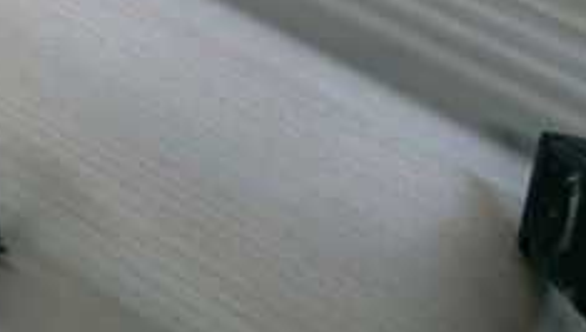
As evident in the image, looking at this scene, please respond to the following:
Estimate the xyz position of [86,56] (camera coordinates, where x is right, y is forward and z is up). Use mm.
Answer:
(-42, 103, 22)

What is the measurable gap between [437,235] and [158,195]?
0.051 meters

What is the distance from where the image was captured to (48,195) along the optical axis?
95 mm

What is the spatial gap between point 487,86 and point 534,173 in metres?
0.030

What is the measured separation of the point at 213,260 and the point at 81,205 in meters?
0.026

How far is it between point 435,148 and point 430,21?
0.092ft

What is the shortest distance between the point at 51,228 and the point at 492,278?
0.256ft

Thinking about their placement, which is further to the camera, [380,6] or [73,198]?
[380,6]

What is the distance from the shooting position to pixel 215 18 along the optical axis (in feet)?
0.359

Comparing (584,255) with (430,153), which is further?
(430,153)

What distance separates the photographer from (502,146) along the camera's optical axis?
110 mm

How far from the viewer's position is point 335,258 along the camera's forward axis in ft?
0.325

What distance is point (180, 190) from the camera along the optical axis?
9.8 centimetres

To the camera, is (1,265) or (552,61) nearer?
(1,265)

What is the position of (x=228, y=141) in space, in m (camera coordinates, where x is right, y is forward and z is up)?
(-0.013, 0.102, 0.005)

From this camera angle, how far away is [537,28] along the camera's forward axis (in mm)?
119

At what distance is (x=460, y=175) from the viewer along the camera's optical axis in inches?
4.21

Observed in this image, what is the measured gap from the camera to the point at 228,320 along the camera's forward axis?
93 millimetres

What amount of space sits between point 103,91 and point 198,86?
1.9 cm

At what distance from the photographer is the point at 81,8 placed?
10.6 centimetres

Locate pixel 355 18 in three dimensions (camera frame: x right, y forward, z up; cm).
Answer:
(1.3, 11.4, 3.1)
